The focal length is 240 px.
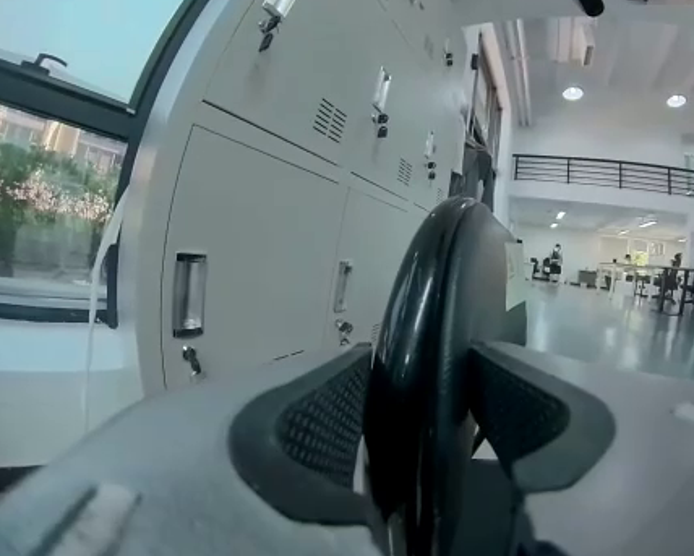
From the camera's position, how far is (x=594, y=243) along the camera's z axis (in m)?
4.51

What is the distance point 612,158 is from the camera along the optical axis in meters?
3.38

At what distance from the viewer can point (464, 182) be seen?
1.47 meters

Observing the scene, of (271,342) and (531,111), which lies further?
(531,111)

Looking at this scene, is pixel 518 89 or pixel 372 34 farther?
pixel 518 89

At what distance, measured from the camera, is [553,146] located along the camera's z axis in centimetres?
438.5

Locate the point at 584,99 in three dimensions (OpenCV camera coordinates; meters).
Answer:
(6.103, -4.577, 3.345)

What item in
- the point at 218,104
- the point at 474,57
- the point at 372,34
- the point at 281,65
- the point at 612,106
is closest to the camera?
the point at 218,104

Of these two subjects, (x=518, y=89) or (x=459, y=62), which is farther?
(x=518, y=89)

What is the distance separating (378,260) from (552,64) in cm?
656.8

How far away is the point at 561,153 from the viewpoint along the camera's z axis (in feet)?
14.04

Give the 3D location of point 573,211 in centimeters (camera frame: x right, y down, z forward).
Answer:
(615.7, -159.7, 472.9)

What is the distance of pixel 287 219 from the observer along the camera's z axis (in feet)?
1.24

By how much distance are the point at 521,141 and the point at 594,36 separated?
3460 millimetres

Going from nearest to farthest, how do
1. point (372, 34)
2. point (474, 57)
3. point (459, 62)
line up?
point (372, 34) → point (459, 62) → point (474, 57)

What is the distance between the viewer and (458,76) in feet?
2.33

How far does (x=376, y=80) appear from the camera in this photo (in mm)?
419

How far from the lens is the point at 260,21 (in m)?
0.23

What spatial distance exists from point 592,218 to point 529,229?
6.281 feet

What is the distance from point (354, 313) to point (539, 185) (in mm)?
7174

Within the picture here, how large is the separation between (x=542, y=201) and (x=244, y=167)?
7.49 meters

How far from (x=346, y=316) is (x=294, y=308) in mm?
145

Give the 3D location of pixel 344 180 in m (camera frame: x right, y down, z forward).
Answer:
(-0.010, -0.180, 0.442)
